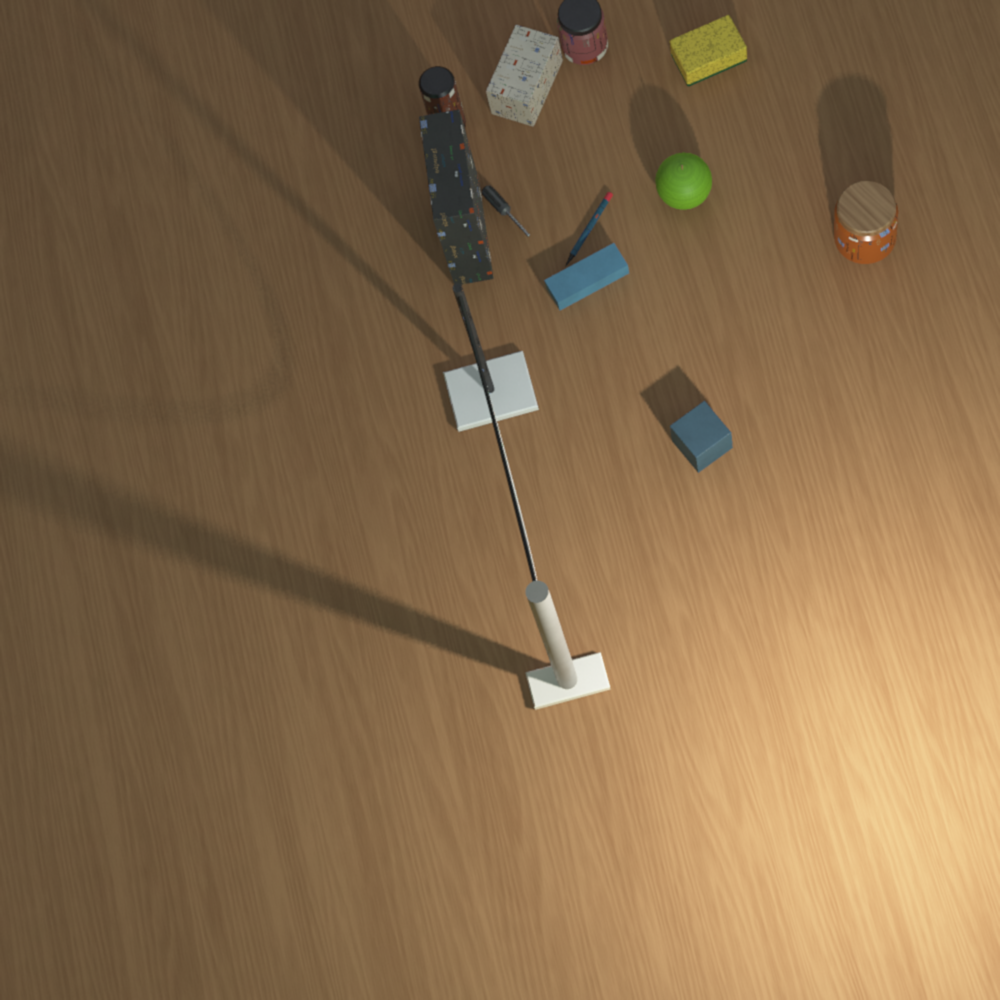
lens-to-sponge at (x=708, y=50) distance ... 3.63m
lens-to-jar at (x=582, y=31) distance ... 3.61m
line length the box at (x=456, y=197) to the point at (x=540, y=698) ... 0.70m
